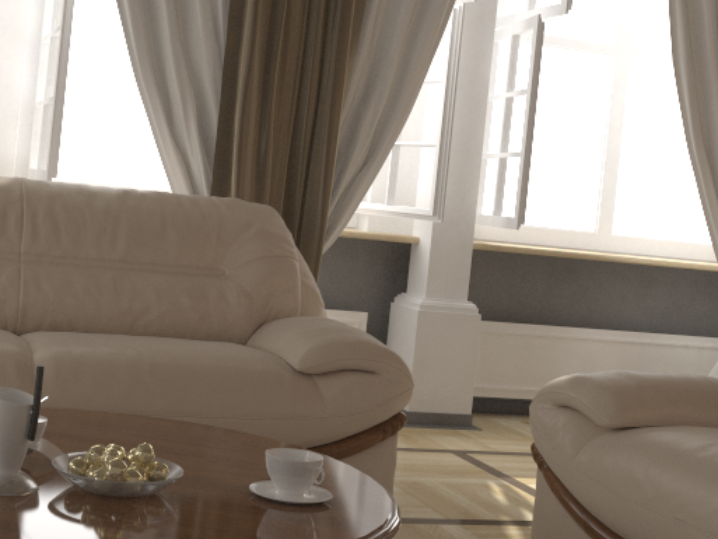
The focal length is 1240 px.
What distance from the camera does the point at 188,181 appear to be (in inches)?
181

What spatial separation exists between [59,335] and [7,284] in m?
0.30

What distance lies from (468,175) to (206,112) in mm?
1314

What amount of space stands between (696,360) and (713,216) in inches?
40.2

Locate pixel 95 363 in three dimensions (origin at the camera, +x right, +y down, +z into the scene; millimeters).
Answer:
(-684, 244, 3200)

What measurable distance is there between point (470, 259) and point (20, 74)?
6.84ft

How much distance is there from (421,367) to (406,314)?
0.24 meters

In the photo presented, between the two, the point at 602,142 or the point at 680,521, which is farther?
the point at 602,142

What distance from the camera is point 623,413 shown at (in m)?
3.06

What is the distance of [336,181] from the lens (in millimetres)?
4839

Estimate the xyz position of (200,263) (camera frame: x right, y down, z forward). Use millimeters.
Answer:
(-497, -17, 3876)

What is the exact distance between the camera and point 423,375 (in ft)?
17.6

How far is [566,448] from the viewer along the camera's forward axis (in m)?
3.13

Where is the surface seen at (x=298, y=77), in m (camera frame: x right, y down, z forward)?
(-0.23, -0.73, 4.69)

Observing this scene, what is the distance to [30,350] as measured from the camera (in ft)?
10.6

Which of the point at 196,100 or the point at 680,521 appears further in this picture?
the point at 196,100

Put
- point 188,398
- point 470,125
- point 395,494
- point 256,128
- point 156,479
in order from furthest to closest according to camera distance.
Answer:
point 470,125 > point 256,128 > point 395,494 > point 188,398 > point 156,479

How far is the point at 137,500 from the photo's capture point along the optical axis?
2.08m

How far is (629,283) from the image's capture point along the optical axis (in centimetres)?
619

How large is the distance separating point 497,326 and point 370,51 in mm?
1597

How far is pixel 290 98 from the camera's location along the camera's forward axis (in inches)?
185

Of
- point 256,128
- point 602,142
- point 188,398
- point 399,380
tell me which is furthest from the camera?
point 602,142

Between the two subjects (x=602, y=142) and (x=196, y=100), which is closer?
(x=196, y=100)
